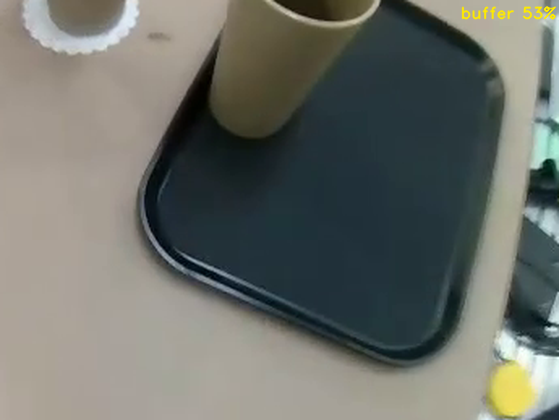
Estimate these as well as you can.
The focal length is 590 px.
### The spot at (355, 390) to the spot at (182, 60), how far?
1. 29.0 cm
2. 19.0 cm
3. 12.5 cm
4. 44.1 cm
1

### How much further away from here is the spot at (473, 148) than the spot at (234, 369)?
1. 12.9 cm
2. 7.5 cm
1

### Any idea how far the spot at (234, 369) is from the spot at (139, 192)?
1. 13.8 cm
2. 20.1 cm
1

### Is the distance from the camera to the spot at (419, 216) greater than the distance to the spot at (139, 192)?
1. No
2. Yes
2

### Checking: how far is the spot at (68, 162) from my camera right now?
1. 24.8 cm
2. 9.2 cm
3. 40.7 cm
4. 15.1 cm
3

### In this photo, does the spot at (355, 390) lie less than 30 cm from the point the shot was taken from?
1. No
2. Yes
1

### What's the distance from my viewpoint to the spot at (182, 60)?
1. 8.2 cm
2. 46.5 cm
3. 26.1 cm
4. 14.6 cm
2

